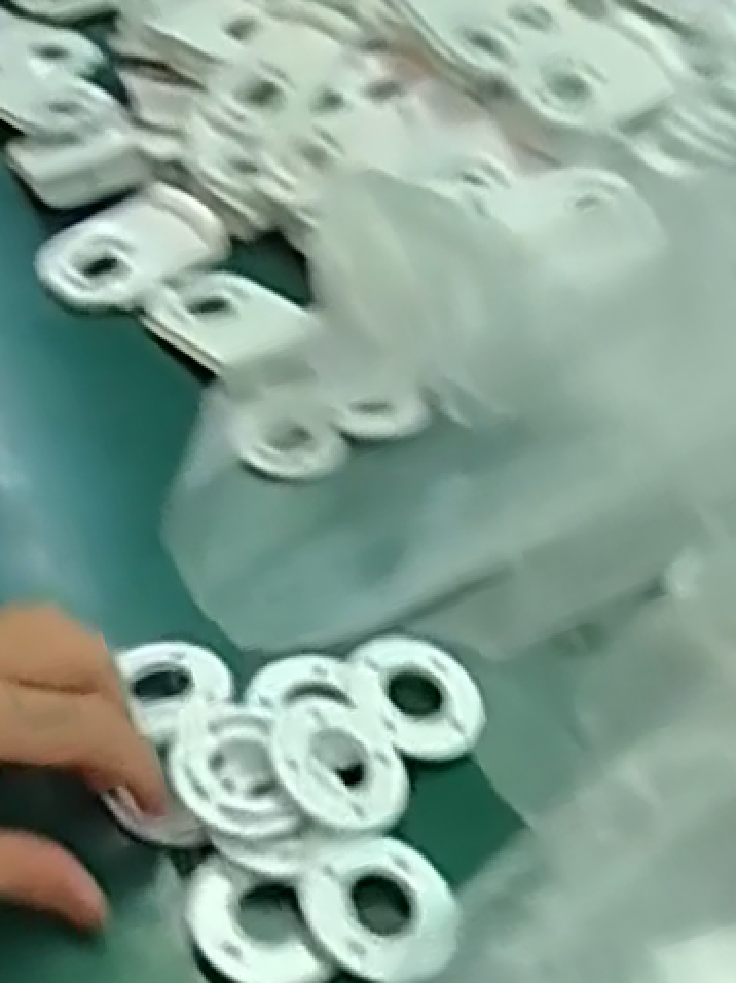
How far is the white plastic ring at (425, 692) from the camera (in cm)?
46.3
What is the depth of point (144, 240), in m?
0.672
